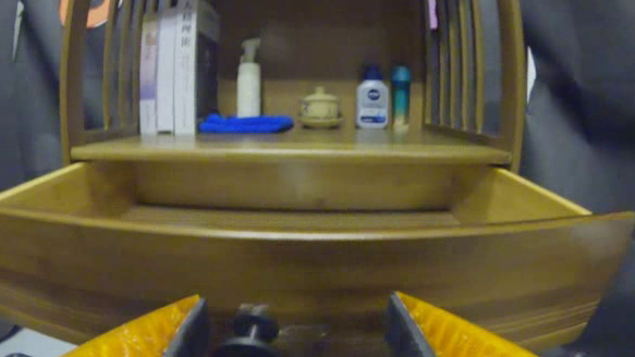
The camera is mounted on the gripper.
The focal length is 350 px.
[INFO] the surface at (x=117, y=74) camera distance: 479 mm
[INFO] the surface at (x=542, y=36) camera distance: 767 mm
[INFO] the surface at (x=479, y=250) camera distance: 168 mm
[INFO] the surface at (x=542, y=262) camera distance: 173 mm
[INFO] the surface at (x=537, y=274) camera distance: 175 mm
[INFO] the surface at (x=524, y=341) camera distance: 188 mm
